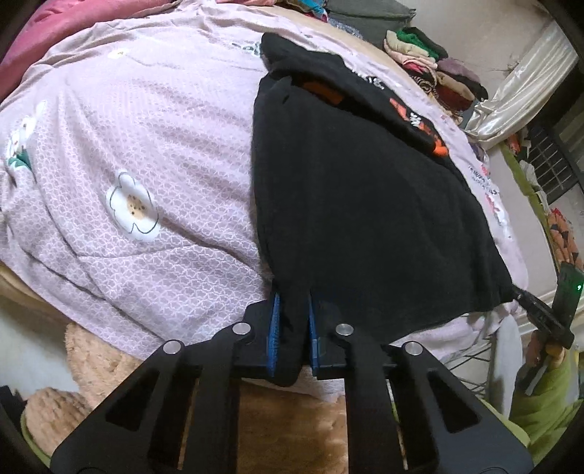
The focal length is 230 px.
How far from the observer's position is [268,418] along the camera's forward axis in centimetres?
10.7

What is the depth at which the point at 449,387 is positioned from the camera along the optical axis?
42mm

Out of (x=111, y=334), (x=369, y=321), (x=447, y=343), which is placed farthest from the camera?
(x=447, y=343)

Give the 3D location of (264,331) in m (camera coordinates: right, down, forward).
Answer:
(-0.010, 0.037, 0.077)

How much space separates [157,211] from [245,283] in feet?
0.188

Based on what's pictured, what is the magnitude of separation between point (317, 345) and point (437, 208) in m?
0.202

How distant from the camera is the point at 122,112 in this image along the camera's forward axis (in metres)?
0.109

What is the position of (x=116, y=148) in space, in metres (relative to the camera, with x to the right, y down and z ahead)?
(-0.102, -0.048, 0.094)

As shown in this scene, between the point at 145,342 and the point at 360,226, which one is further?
the point at 360,226

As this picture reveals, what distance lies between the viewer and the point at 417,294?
0.149 m

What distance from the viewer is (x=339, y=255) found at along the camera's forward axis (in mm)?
128

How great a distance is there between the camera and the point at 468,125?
1391 mm

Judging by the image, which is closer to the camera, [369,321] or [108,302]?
[108,302]

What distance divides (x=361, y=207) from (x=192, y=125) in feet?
0.424

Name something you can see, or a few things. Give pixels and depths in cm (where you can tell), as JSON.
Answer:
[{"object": "black garment", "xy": [365, 204], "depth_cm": 15.1}, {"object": "tan fluffy rug", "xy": [292, 427]}, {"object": "lilac flowered bedspread", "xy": [128, 146], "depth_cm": 9.9}]

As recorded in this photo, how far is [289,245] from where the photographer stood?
0.115 m

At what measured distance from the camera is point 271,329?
79mm
